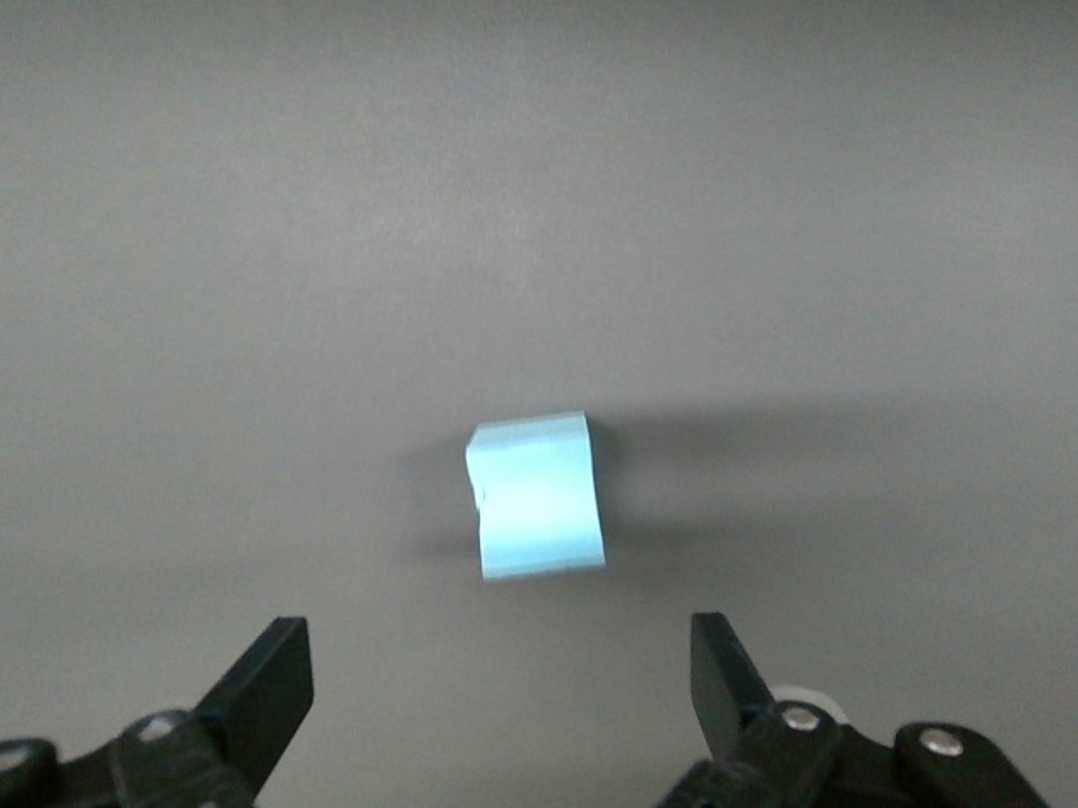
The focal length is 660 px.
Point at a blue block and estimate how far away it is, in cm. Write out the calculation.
Position in the image: (529, 467)
Opposite edges: (478, 503), (593, 488)
Apparent size = √((593 - 478)² + (503 - 488)²) = 116 px
Real size ≈ 5.2 cm
Depth = focal length × real size / apparent size = 660 × 5.2 / 116 = 29.6 cm
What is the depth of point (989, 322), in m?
0.337
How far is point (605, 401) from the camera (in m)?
0.345
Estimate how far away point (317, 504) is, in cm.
35.4
